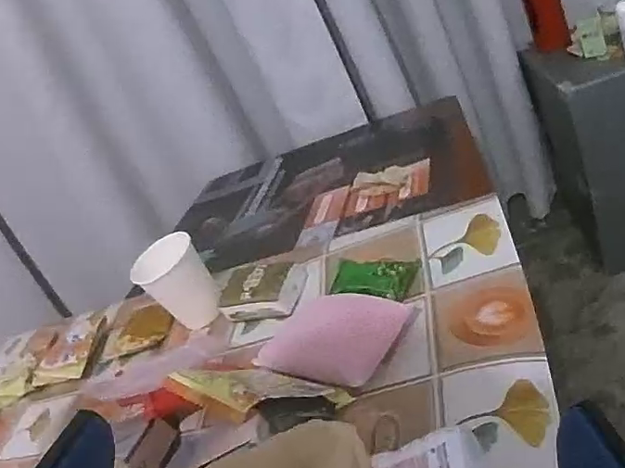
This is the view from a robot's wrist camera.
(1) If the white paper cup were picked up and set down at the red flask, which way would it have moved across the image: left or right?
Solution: Right.
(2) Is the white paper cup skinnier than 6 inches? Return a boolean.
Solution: True
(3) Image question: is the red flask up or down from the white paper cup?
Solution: Up.
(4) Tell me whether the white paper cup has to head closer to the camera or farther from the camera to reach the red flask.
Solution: Farther.
